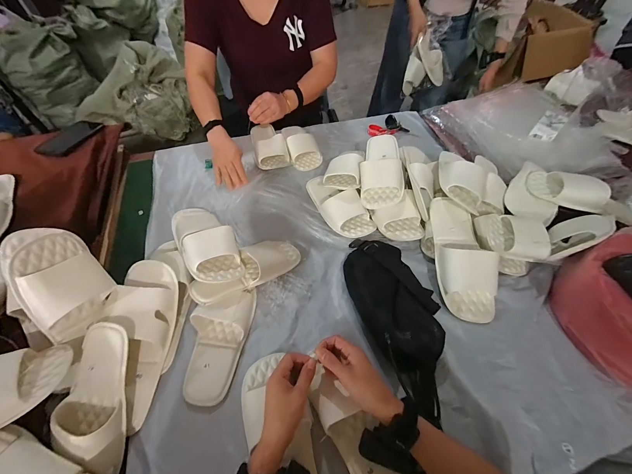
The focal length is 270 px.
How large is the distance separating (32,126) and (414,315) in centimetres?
254.2

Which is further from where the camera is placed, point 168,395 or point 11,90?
point 11,90

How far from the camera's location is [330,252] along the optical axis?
606 millimetres

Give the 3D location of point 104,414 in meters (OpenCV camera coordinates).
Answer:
(-0.321, 0.269, 0.407)

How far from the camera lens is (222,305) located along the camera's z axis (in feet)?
1.659

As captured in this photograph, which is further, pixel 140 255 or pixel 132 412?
pixel 140 255

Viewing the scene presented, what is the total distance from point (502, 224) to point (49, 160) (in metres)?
1.081

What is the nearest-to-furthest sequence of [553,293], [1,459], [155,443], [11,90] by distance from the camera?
[1,459] → [155,443] → [553,293] → [11,90]

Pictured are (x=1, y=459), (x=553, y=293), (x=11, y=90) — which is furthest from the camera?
(x=11, y=90)

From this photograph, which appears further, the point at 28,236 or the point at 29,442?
the point at 28,236

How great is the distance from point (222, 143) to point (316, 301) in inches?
19.30

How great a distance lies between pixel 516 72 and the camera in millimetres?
1538

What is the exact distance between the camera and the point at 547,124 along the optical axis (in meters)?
0.841

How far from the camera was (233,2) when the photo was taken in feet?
2.565

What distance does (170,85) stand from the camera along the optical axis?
1453mm

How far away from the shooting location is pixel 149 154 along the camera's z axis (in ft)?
2.735

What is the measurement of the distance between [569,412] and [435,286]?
27.4 cm

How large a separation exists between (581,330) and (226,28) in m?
1.149

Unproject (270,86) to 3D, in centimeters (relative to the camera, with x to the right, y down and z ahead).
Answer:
(-15.6, -51.5, 91.6)

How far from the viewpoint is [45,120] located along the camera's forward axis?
183.6cm

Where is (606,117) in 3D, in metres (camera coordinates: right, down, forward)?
(0.959, -0.394, 0.886)

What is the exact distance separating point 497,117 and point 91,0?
2459 mm

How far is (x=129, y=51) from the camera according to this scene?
56.69 inches
